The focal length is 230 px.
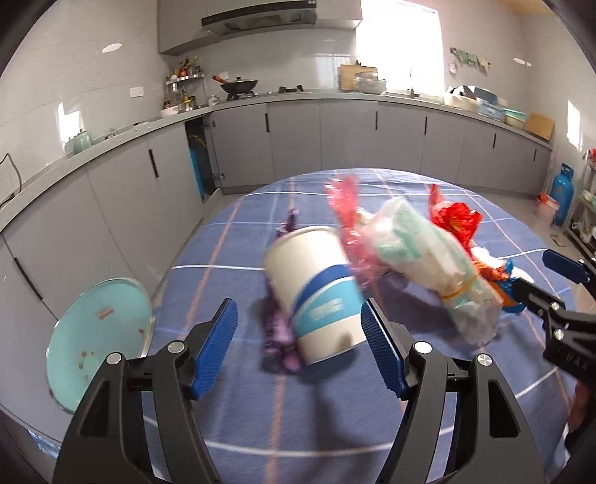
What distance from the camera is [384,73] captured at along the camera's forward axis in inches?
64.07

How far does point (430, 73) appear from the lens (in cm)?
154.2

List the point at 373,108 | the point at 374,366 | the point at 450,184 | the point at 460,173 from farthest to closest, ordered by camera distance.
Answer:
the point at 460,173 > the point at 373,108 > the point at 450,184 > the point at 374,366

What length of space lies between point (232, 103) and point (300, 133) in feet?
1.87

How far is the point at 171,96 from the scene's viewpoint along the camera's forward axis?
1.56m

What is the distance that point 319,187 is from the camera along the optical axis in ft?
1.36

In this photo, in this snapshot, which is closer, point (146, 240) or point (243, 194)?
point (146, 240)

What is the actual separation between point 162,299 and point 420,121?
1943 millimetres

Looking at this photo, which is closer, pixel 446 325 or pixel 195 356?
pixel 195 356

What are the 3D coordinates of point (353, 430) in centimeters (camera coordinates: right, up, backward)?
(3.7, -12.3, -11.2)

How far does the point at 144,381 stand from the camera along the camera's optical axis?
56mm

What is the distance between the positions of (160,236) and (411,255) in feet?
3.74

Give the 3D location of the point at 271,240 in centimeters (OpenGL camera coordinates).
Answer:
(-3.4, 0.6, -29.3)

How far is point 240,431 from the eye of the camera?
11.2cm

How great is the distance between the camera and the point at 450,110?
4.352 ft

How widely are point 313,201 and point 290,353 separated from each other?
0.873 ft

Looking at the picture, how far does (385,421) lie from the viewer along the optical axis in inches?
4.54

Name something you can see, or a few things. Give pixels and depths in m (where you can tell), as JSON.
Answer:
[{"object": "purple wrapper", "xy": [278, 335]}, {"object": "paper cup", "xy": [320, 294], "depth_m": 0.142}, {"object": "table", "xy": [224, 238], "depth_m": 0.297}]
